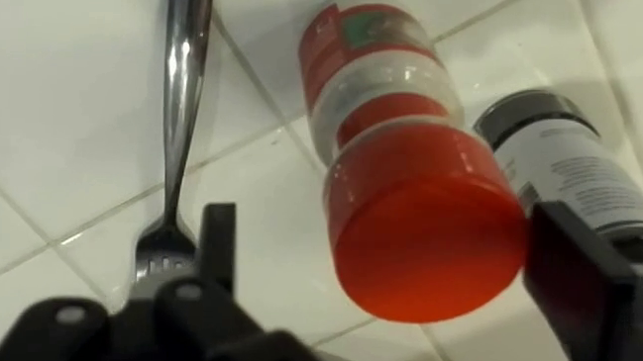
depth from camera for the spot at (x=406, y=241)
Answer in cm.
~15.7 centimetres
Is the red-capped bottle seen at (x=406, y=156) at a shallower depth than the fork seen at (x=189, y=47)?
Yes
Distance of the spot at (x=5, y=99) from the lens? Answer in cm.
~25.2 centimetres
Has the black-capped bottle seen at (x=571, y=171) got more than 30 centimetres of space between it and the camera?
No
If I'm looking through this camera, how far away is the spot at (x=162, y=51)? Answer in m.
~0.248 metres
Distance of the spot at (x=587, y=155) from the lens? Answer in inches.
~9.4 inches
